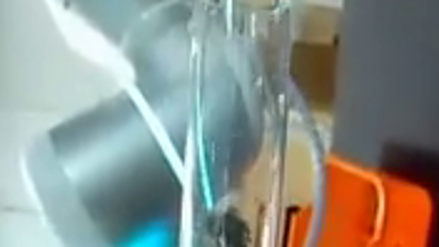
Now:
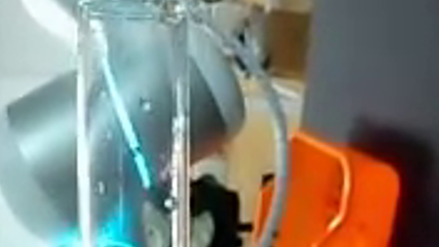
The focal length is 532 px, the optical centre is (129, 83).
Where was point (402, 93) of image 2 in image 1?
[433, 115]
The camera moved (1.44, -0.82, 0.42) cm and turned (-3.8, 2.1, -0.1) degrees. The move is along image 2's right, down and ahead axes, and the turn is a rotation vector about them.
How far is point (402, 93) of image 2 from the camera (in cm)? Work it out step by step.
Same point in image 1: (433, 115)
Lens distortion: too large to triangulate
Estimated depth ≈ 45.1 cm
